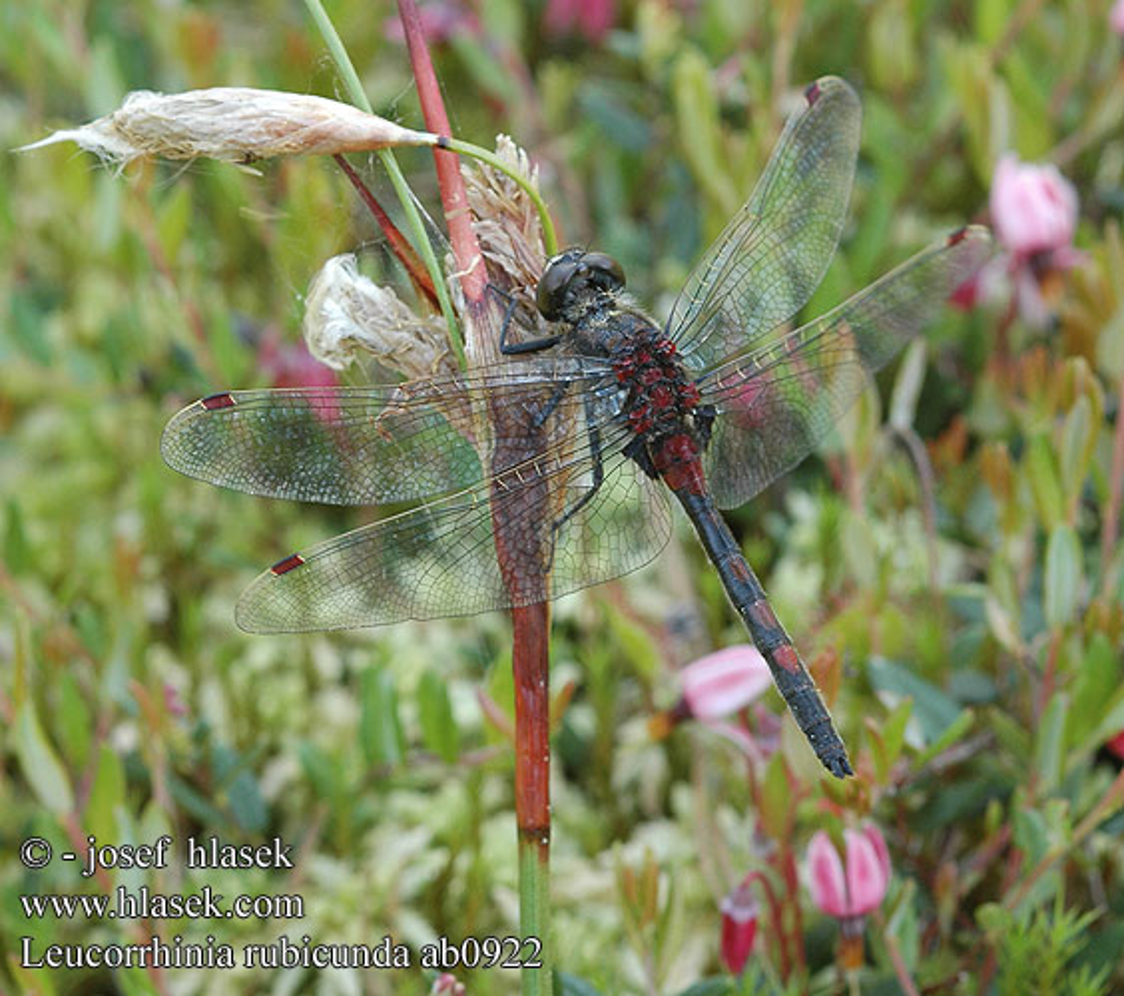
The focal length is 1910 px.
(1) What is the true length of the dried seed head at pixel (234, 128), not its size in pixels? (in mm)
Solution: around 22 mm
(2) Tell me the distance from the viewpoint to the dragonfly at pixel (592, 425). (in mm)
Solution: around 123 mm
